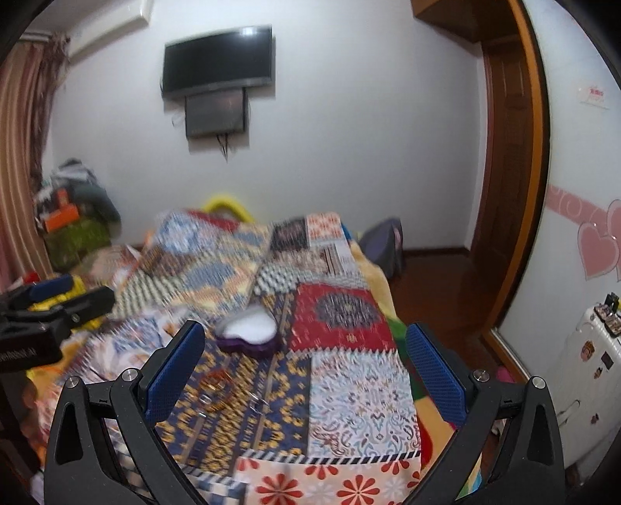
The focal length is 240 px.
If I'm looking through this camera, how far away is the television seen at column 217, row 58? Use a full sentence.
From the lens, the television seen at column 217, row 58 is about 41.1 inches away.
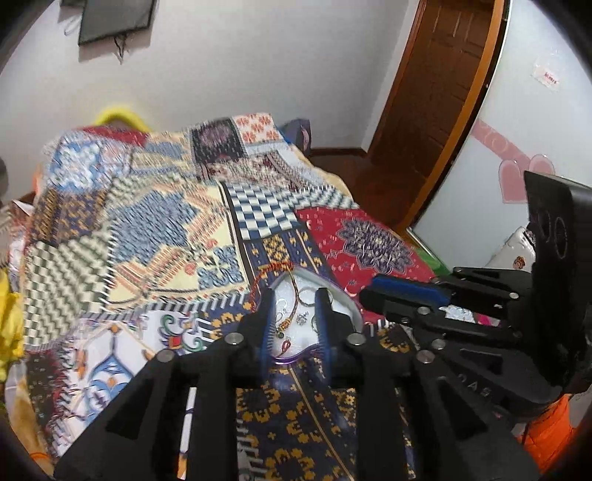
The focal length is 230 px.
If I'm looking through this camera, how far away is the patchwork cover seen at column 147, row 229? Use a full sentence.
From the lens, the patchwork cover seen at column 147, row 229 is about 9.8 inches away.
